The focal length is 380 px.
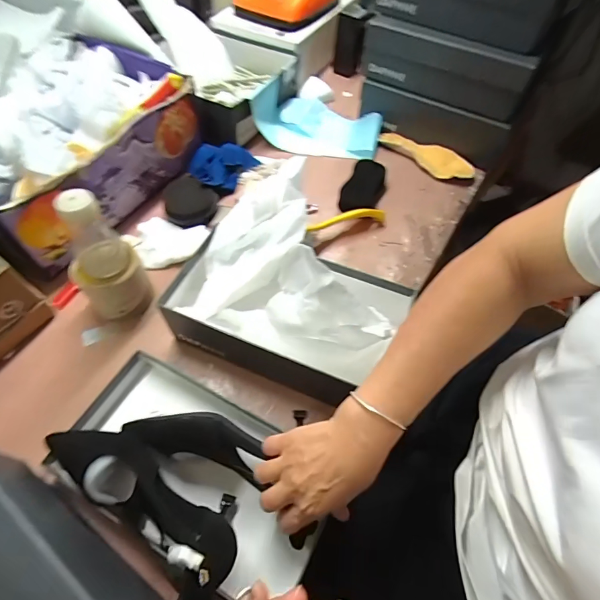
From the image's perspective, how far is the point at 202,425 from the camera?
401 mm

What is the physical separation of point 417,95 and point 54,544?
0.830 metres

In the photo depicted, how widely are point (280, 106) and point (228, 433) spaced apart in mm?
688

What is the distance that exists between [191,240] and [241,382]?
26.0 cm

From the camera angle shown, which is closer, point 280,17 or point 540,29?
point 540,29

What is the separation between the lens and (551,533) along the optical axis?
0.247 metres

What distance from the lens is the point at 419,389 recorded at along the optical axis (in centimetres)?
33.1

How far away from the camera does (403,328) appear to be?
348 millimetres

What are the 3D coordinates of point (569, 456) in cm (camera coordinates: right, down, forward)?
(17.1, 9.9, 24.1)

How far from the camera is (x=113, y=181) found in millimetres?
593

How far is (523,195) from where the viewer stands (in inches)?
41.01

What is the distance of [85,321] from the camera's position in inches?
21.58

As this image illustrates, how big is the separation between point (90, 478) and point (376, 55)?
81.9cm

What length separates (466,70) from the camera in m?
0.662

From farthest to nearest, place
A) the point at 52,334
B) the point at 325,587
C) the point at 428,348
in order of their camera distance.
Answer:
the point at 52,334 → the point at 325,587 → the point at 428,348

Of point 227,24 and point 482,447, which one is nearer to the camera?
point 482,447

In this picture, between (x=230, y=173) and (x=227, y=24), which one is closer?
(x=230, y=173)

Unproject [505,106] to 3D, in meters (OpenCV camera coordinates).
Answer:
(0.358, -0.336, 0.668)

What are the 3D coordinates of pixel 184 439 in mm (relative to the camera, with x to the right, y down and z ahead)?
(-123, 149, 395)

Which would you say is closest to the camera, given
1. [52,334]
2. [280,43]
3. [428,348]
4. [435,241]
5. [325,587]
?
[428,348]

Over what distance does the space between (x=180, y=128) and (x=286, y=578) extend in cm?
68.0

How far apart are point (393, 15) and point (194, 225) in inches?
20.48

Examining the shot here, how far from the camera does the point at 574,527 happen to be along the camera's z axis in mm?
225
